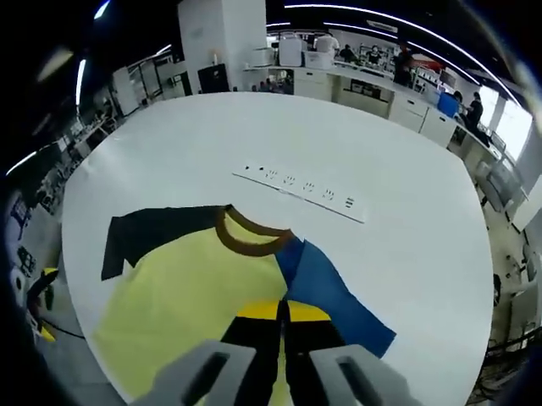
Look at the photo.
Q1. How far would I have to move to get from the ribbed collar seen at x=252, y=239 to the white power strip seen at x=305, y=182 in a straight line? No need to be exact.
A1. About 0.16 m

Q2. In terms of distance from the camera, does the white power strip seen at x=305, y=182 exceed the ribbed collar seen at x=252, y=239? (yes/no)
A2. Yes

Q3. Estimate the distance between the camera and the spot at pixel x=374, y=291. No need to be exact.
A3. About 0.22 m

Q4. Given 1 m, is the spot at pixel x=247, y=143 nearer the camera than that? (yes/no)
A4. Yes

